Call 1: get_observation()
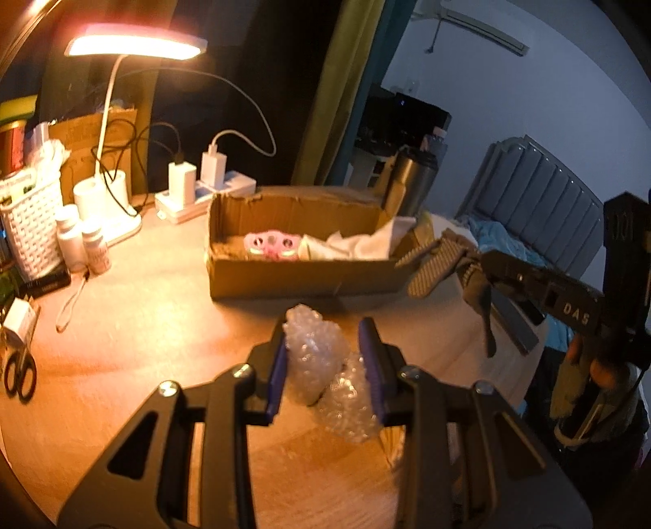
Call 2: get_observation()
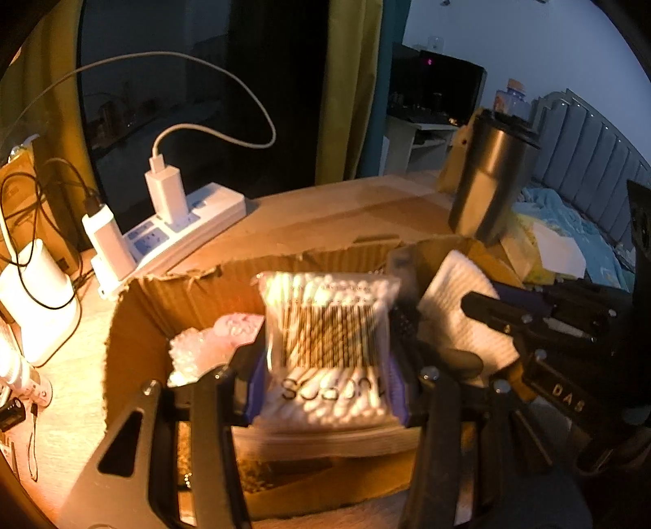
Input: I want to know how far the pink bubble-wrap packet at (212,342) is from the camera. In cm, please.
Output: It's 12.2 cm away.
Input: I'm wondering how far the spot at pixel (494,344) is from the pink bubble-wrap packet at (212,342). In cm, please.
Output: About 17.5 cm apart.
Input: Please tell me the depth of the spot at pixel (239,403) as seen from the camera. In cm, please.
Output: It's roughly 6.6 cm from the lens.
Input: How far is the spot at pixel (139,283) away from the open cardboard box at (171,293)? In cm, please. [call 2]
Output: Roughly 2.3 cm.
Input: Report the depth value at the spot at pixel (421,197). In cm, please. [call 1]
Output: Close to 46.1 cm.
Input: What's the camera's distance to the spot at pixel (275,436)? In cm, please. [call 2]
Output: It's roughly 8.2 cm from the lens.
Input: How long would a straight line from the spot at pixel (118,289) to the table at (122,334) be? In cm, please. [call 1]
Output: I'd say 6.5 cm.
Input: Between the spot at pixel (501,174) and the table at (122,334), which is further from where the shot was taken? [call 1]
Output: The farther one is the spot at pixel (501,174).
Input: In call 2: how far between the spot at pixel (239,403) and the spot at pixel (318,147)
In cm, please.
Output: Roughly 81.2 cm in a straight line.
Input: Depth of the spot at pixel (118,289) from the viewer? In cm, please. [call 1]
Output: Approximately 21.2 cm.
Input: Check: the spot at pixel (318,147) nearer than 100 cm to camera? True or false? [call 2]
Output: true
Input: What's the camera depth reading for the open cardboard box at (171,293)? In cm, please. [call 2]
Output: About 13.6 cm.
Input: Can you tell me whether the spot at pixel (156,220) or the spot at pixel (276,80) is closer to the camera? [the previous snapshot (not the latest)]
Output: The spot at pixel (156,220).
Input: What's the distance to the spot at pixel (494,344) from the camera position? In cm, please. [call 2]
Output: I'd estimate 13.0 cm.
